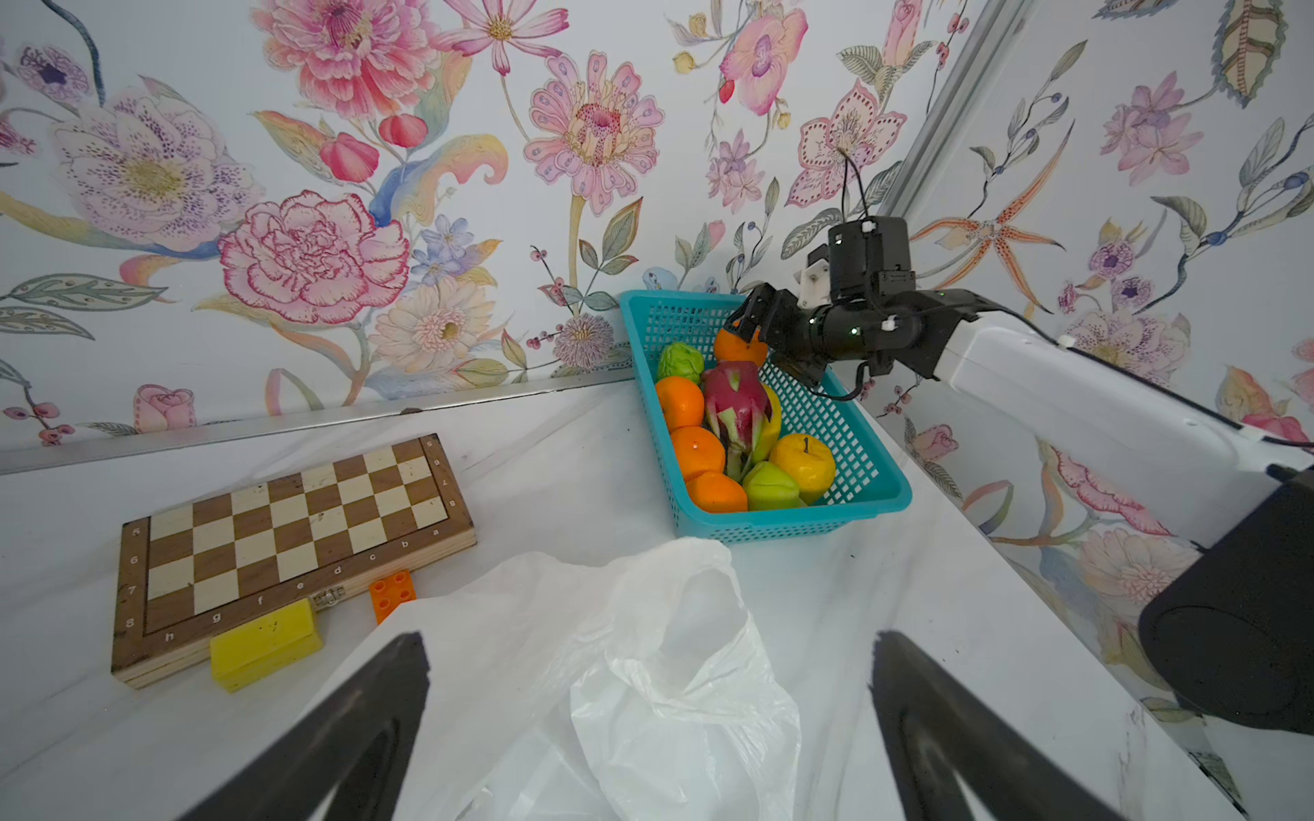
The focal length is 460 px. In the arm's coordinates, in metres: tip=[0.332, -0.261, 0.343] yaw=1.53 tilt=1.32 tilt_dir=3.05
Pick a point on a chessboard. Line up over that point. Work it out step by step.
Chessboard: pixel (298, 541)
Going straight down, the gripper lands: below the picture
Gap right in the picture ≈ -0.237 m
Gap up in the picture ≈ 0.182 m
Picture right, in the arm's axes = (cos(yaw), sin(yaw)) = (cos(1.53), sin(1.53)) = (0.041, 0.999)
Picture up, in the arm's axes = (-sin(yaw), cos(yaw)) = (-0.999, 0.041)
Move = gap right × picture right + gap up × picture up = -0.237 × (0.041, 0.999) + 0.182 × (-0.999, 0.041) = (-0.192, -0.229) m
New position = tip + move = (0.332, -0.261) + (-0.192, -0.229) = (0.140, -0.490) m
Length of the move = √((-0.192)² + (-0.229)²) = 0.299 m
Lined up before the move (within 0.02 m)? 0.299 ≥ 0.02, so no
